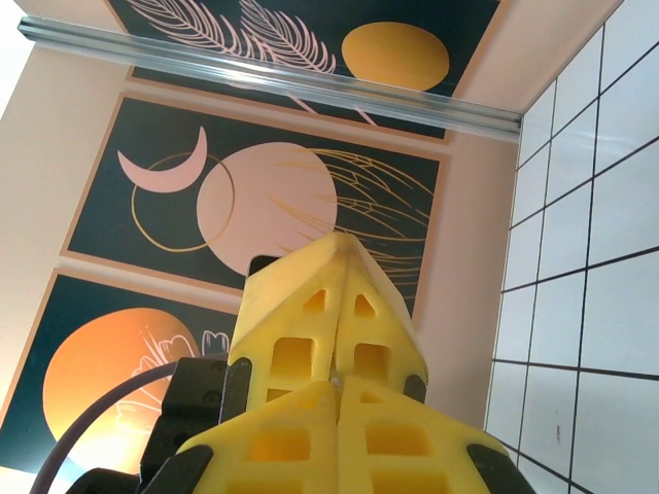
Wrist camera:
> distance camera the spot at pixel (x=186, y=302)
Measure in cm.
I'd estimate 68.8 centimetres.
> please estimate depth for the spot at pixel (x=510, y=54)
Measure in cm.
Maybe 59.9 centimetres.
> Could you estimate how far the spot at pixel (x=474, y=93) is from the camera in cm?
Approximately 70.2 centimetres.
